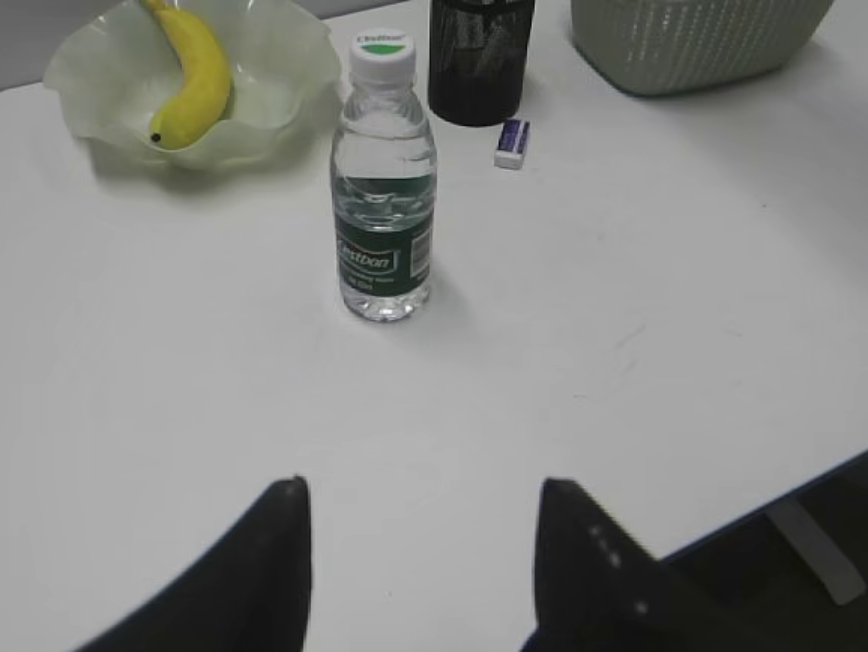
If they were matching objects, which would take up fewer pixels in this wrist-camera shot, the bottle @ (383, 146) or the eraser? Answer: The eraser.
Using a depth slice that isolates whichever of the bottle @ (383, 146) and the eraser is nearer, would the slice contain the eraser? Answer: No.
